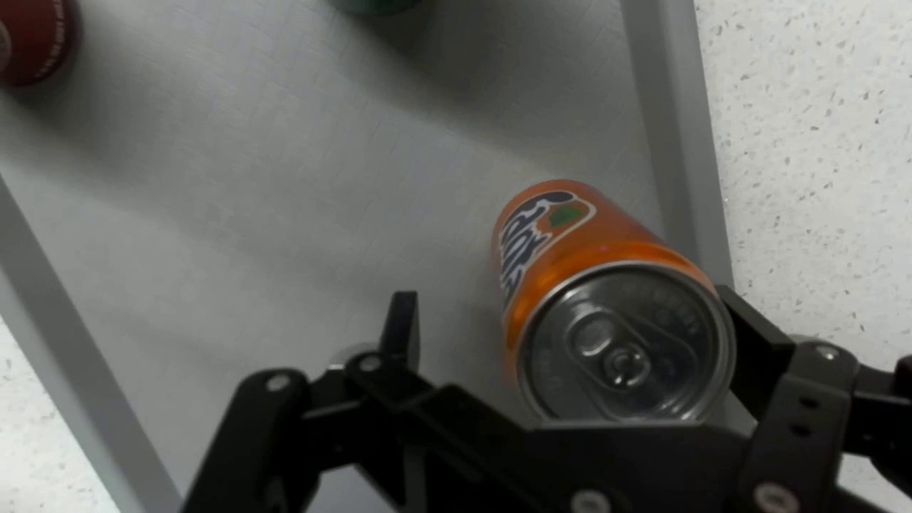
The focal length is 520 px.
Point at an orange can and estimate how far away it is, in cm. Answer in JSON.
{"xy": [618, 332], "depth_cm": 12.8}
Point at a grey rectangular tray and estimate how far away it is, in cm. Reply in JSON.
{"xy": [271, 157], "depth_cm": 21.7}
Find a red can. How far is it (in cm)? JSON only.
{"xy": [30, 66], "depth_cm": 19.2}
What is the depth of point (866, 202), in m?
0.221
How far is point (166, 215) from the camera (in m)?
0.226
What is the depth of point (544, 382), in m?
0.135
